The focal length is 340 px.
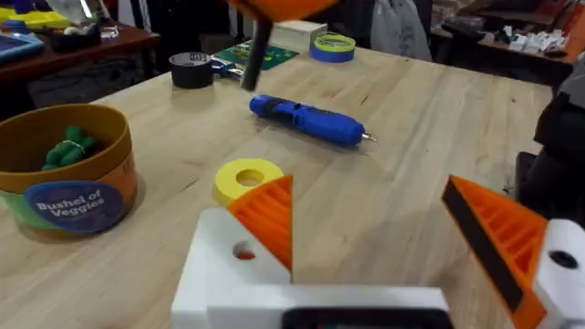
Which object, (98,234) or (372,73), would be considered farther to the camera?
(372,73)

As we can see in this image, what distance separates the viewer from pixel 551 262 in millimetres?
136

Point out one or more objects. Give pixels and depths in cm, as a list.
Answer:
- table (430, 119): 62.9 cm
- yellow disc (247, 176): 45.0 cm
- blue screwdriver (310, 119): 53.5 cm

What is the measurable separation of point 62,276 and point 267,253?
0.293 metres

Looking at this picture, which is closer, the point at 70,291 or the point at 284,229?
the point at 284,229

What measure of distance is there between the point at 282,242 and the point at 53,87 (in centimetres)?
333.7

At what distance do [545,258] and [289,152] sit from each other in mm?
396

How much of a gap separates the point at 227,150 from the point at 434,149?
0.327 metres

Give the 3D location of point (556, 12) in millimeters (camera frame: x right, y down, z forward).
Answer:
(1383, -796, 1782)

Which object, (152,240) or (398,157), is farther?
(398,157)

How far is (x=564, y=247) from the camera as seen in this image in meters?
0.141

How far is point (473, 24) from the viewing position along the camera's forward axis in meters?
1.705

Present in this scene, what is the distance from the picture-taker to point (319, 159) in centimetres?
50.1

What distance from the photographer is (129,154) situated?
0.361m

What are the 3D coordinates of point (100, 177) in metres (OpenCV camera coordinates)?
(-0.187, 0.013, 0.324)

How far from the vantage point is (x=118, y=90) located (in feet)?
9.098

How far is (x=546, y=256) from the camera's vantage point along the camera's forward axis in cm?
13.7

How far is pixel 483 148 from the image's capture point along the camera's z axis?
1.808 ft
